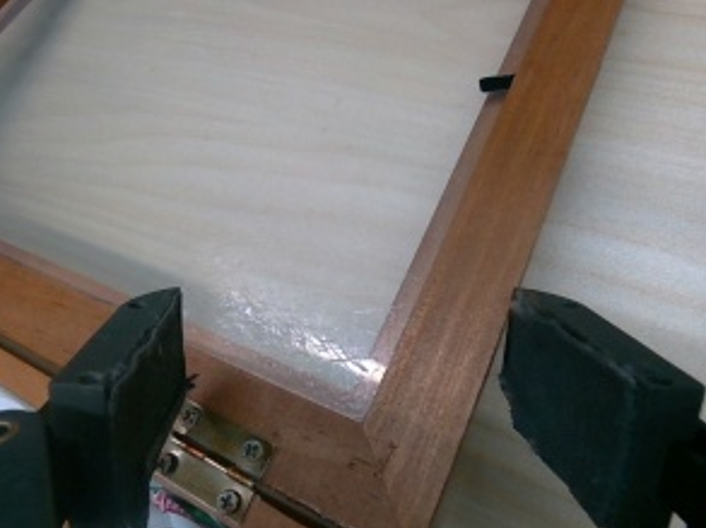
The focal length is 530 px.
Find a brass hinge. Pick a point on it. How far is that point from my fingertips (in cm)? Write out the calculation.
Where the fingertips would meet: pixel (339, 317), depth ≈ 11.2 cm
Brass hinge: pixel (215, 459), depth ≈ 10.0 cm
Forward = object depth - fingertip depth = 10.0 - 11.2 = -1.2 cm
Right of the fingertips ≈ -2.5 cm
Down from the fingertips ≈ 2.7 cm
Total distance = sqrt(forward^2 + right^2 + down^2) = sqrt((-1.2)^2 + (-2.5)^2 + 2.7^2) = 3.9 cm
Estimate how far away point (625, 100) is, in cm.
14.9
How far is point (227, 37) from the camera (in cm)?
21.1
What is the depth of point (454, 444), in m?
0.092
